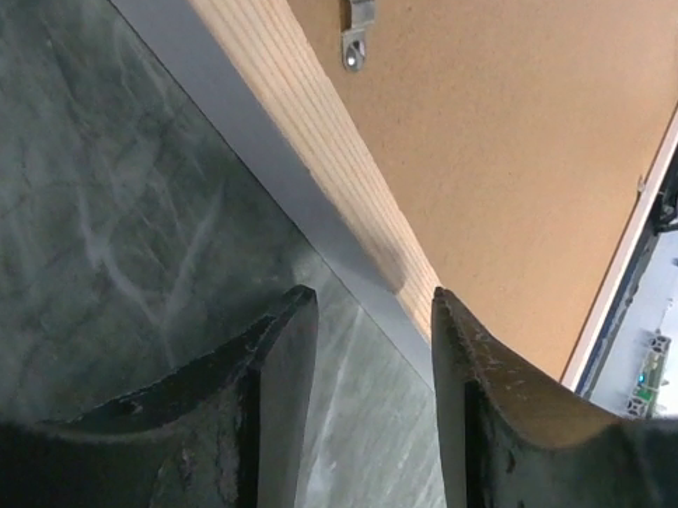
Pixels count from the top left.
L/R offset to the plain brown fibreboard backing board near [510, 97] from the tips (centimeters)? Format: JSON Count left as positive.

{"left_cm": -4.5}

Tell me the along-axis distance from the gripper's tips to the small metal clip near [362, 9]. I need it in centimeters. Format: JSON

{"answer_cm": 3.7}

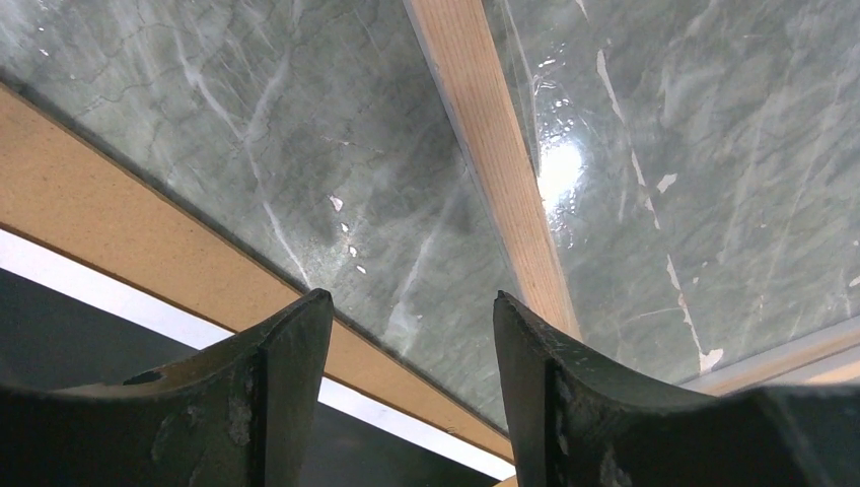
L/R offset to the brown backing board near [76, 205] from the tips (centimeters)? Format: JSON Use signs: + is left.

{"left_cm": 10.5}

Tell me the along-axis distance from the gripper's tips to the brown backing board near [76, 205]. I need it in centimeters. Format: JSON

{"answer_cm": 1.4}

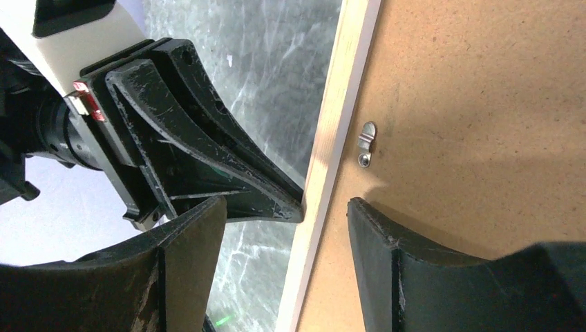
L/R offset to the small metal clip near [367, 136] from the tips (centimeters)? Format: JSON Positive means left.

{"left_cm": -3.9}

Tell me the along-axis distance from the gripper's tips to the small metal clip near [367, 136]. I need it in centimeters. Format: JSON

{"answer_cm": 2.1}

